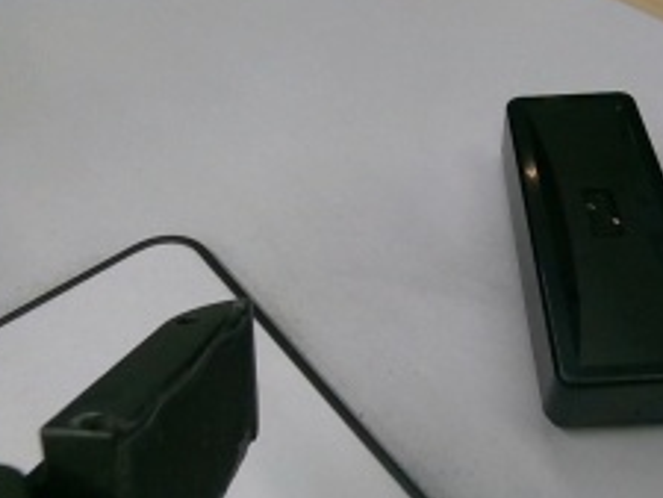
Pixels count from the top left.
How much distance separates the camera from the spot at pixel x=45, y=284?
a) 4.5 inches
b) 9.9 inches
b
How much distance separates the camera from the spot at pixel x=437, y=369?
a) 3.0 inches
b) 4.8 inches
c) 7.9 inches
c
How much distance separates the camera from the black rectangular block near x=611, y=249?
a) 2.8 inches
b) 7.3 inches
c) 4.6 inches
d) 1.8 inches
b
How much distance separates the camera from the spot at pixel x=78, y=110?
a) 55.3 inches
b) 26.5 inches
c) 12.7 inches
c
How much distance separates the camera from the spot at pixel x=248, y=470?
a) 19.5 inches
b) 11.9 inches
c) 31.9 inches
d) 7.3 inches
d
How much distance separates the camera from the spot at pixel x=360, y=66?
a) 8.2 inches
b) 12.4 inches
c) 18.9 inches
b
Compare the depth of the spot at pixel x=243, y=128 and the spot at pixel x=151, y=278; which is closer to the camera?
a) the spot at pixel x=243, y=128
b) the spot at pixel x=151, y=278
b
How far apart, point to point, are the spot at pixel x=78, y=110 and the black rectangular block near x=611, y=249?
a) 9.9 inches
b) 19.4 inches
a
